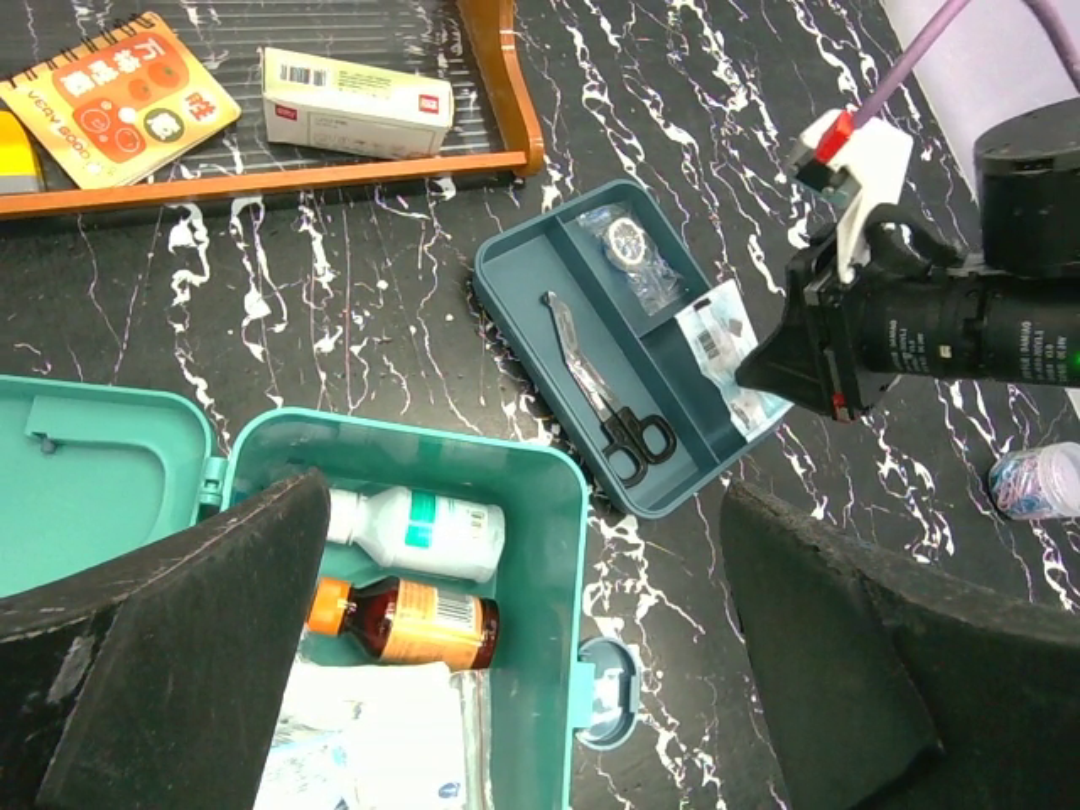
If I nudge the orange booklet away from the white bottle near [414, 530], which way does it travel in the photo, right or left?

left

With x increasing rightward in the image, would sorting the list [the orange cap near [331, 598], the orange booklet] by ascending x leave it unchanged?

no

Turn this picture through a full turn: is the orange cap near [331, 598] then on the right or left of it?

left

